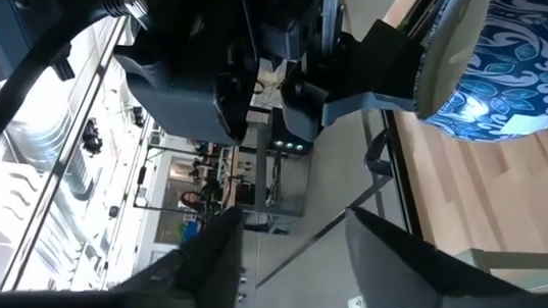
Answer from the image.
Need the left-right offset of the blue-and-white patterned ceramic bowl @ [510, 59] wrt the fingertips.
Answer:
Around 2 in right.
